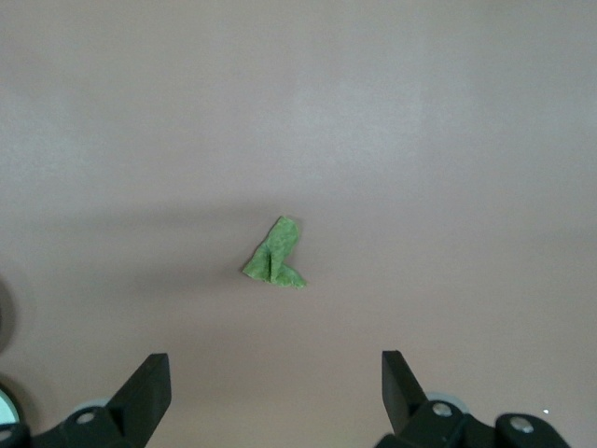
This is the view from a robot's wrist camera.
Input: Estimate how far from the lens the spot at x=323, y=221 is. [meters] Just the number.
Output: 0.573
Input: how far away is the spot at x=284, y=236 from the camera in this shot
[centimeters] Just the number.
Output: 56.7
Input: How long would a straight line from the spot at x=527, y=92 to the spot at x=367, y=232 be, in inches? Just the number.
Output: 12.6
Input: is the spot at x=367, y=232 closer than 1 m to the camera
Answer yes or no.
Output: Yes
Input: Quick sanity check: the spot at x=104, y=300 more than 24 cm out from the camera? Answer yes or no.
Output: Yes
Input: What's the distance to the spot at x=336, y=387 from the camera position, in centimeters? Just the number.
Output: 62.4
